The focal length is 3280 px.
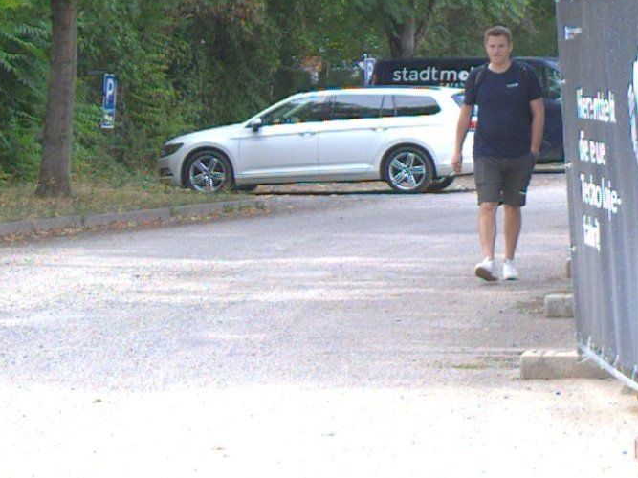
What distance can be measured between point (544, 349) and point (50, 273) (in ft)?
22.1

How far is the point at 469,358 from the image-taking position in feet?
58.5

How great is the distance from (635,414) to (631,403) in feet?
1.51

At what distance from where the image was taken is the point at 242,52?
5317 centimetres

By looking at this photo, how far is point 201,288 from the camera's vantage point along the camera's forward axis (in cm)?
2268

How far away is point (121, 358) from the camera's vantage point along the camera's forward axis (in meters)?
18.0

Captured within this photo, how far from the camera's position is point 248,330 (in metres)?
19.7

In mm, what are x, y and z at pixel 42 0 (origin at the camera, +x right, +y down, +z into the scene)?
(-3435, -2953, 40621)

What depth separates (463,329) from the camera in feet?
64.5

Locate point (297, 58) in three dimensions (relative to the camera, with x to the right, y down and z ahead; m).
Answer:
(-0.35, -2.87, 52.46)

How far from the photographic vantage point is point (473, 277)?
23.5 meters

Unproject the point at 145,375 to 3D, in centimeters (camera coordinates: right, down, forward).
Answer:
(-92, 72, 1732)

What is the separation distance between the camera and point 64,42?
4187 centimetres

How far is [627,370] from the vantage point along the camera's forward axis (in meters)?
16.8
